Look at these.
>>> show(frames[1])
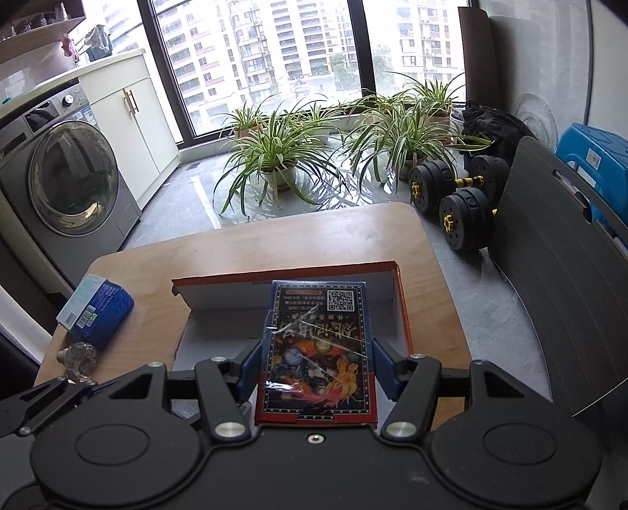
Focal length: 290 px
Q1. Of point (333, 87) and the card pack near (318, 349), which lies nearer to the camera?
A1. The card pack near (318, 349)

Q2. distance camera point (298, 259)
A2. Roughly 0.342 m

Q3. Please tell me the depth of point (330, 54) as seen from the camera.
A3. Roughly 1.312 m

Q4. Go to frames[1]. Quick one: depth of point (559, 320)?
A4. Roughly 0.464 m

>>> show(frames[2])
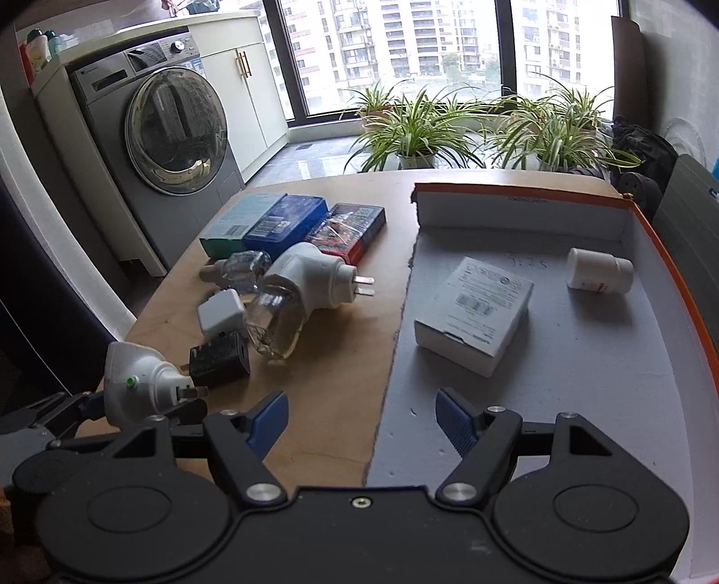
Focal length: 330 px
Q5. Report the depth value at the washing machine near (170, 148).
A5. Roughly 0.893 m

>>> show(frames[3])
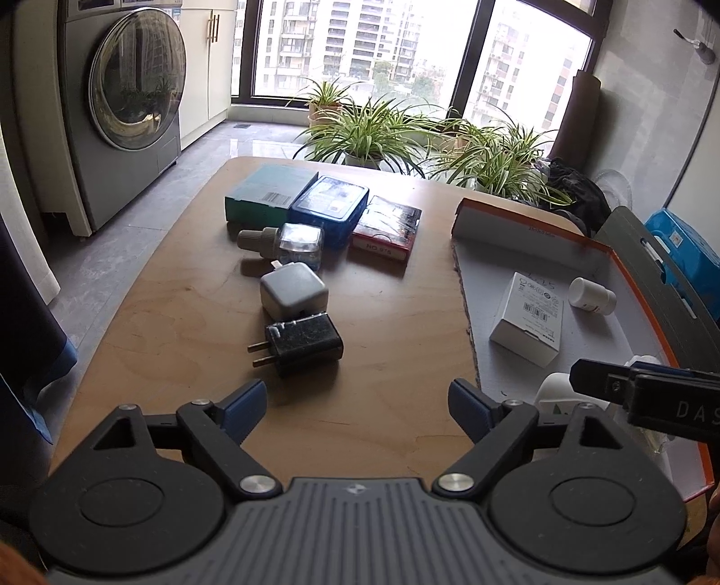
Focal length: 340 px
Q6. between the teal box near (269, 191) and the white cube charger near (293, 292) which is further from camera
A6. The teal box

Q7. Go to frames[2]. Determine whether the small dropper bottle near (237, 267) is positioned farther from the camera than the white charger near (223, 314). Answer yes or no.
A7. Yes

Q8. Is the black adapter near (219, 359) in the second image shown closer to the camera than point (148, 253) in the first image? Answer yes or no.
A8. Yes

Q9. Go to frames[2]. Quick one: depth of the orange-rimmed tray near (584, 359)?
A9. Roughly 0.194 m

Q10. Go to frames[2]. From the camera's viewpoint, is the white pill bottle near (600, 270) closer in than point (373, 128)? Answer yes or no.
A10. Yes

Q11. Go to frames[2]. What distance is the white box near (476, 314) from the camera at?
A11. Roughly 0.207 m

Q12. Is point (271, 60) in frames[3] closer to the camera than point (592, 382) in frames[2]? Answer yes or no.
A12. No

